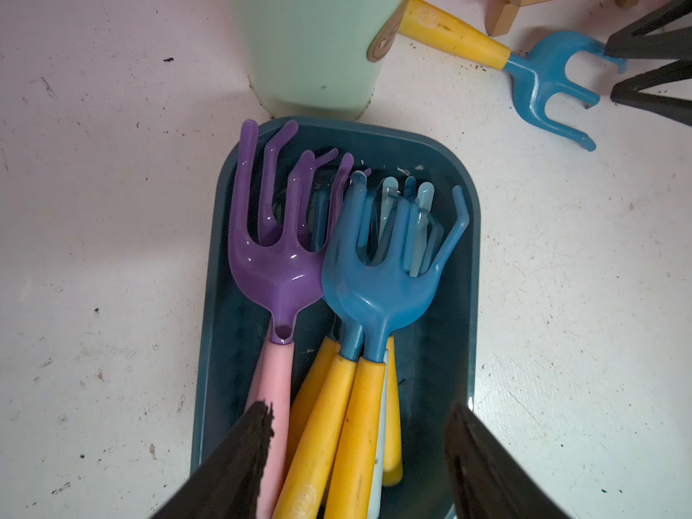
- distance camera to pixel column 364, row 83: 19 cm
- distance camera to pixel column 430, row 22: 23 cm
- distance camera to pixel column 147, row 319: 22 cm
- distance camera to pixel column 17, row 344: 21 cm
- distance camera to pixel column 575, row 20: 27 cm
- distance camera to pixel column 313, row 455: 17 cm
